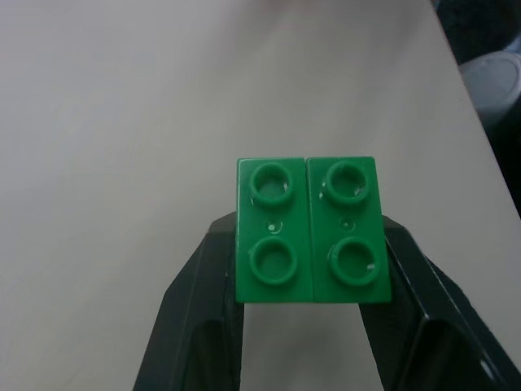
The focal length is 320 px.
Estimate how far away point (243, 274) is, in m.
0.070
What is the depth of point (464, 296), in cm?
6.3
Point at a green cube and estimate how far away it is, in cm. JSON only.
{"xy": [273, 273], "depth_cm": 7.0}
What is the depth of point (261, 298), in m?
0.069
